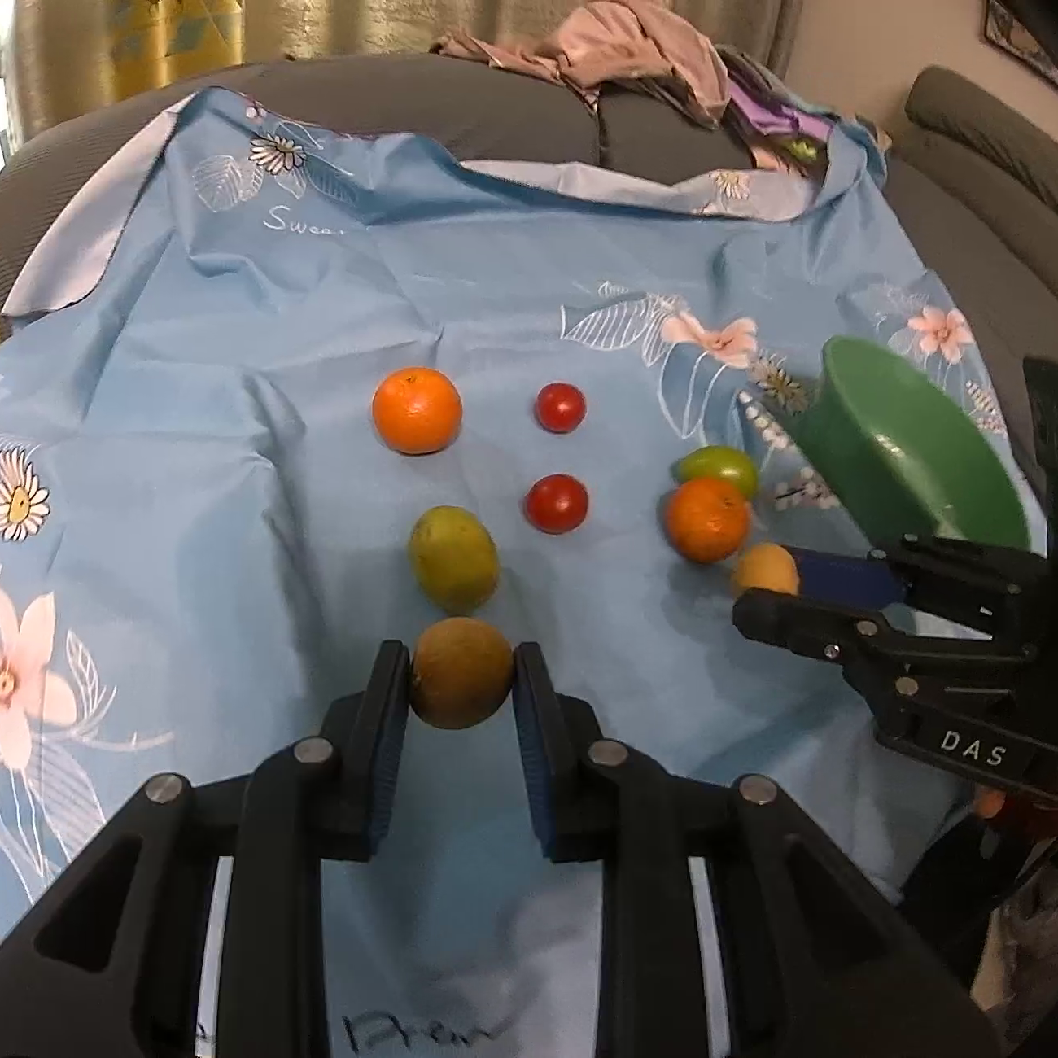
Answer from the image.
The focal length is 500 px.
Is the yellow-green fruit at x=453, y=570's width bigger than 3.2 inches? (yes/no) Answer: No.
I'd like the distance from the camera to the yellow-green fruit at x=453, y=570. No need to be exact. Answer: 7 inches.
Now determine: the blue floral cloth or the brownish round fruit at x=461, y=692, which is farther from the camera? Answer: The blue floral cloth.
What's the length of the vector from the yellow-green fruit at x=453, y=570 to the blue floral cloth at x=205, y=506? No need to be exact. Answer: 5 inches.
